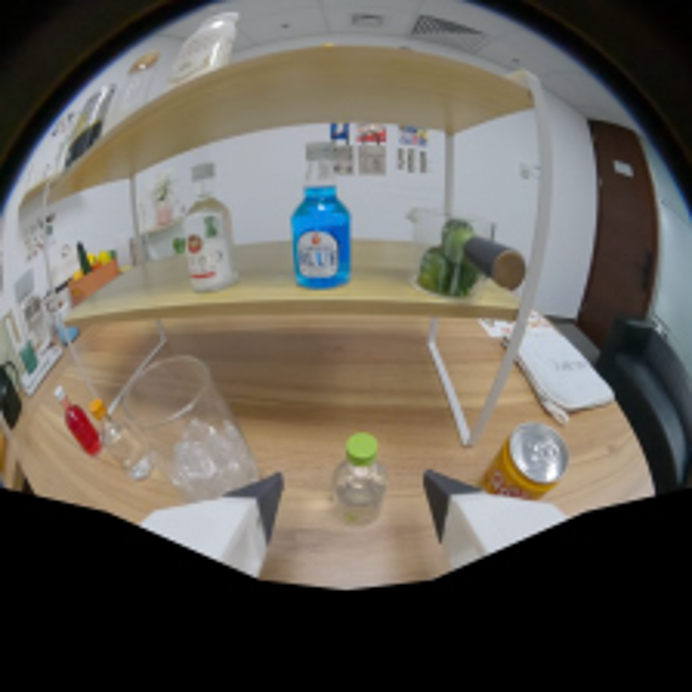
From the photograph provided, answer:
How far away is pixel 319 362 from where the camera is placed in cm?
37.5

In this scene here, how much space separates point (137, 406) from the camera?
0.127 metres

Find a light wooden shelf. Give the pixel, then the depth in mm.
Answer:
[279,298], 166 mm

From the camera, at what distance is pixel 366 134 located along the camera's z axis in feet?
4.666

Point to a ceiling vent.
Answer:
(443, 26)

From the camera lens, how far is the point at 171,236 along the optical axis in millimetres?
1262

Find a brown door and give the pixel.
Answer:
(619,217)

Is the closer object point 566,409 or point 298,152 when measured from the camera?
point 566,409

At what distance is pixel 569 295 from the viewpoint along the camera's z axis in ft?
6.467

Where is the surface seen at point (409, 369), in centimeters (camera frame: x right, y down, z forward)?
(8.7, 2.9, 36.4)

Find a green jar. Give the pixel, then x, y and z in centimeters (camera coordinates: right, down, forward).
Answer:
(449, 261), at (6.4, -5.4, 15.2)

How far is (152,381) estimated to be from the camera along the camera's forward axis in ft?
0.473

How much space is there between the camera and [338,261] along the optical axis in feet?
0.552

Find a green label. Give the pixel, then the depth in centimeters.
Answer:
(208,233), 15.7 centimeters

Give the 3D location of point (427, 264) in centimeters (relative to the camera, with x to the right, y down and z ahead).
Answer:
(5.3, -5.5, 16.4)

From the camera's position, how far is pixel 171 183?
3.268 ft

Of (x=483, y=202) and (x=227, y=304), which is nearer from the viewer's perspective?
(x=227, y=304)

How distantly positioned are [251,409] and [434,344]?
0.281 meters

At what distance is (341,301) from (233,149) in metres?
2.102

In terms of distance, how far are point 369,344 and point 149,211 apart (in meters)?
1.482

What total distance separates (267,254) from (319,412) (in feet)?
0.604

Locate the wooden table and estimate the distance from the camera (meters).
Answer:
[310, 372], 0.358 meters

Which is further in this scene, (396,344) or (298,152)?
(298,152)
